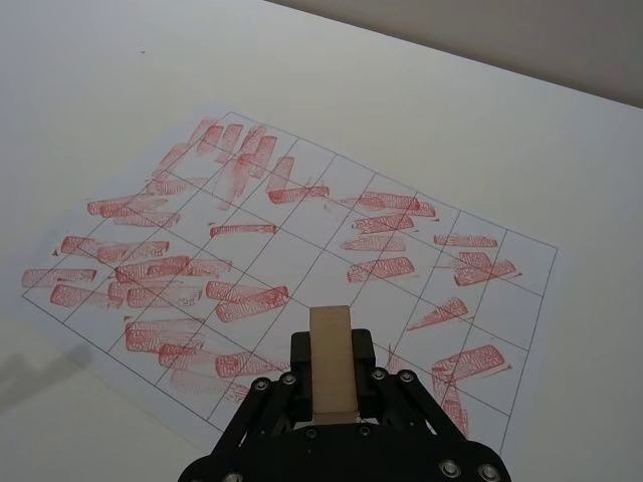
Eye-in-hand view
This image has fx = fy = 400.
Point (x=574, y=158) sits 31 centimetres from the camera.
Checking point (x=574, y=262) against point (x=562, y=441), the one with less depth is point (x=562, y=441).
Comparing point (x=526, y=216) and point (x=548, y=123), the more distant object is point (x=548, y=123).
From where the picture was taken, point (x=423, y=138) is about 31 centimetres away.
Point (x=394, y=420) lies at roughly 13 centimetres from the camera.
A string stretched from point (x=574, y=262) to point (x=526, y=216) would measure 4 centimetres.
The actual distance between point (x=394, y=420) and point (x=574, y=158) is close to 28 centimetres.
